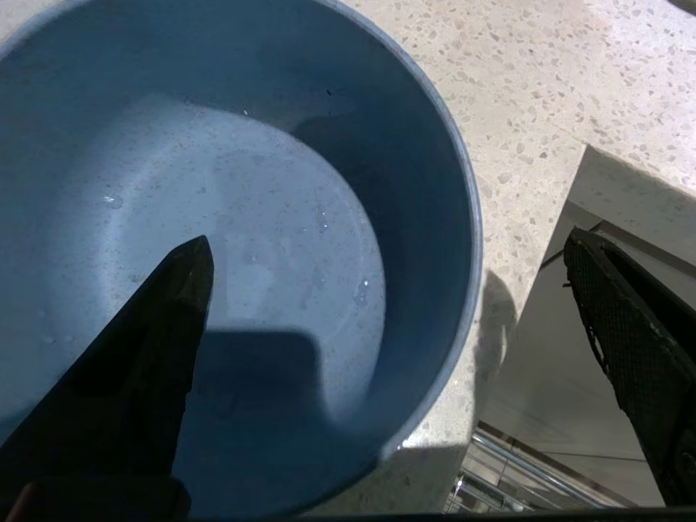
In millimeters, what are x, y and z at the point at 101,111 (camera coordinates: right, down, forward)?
(-83, -51, 161)

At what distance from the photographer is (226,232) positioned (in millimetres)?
179

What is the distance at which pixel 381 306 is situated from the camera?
17.5cm

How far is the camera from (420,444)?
6.42 inches

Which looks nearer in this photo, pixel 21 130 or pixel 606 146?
pixel 21 130

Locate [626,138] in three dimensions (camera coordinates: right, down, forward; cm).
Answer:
(13.3, -5.8, 21.9)

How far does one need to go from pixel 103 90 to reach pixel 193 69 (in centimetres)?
3.0

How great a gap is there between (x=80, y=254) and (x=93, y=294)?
0.015 meters

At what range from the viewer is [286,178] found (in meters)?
0.183

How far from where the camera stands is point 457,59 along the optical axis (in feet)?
0.754

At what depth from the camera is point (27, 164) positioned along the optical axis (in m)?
0.147

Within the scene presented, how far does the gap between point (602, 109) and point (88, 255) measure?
0.234 m

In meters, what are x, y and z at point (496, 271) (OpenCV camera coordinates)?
(0.059, 0.004, 0.184)

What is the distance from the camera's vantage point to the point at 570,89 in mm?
229

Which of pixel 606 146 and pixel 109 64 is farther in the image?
pixel 606 146

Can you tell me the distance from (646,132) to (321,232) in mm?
166

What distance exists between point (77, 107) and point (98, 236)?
0.143 ft

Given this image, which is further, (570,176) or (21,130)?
(570,176)

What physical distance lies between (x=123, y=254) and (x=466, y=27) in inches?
7.74

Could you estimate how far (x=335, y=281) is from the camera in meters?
0.176

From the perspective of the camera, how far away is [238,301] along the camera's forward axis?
0.174 m
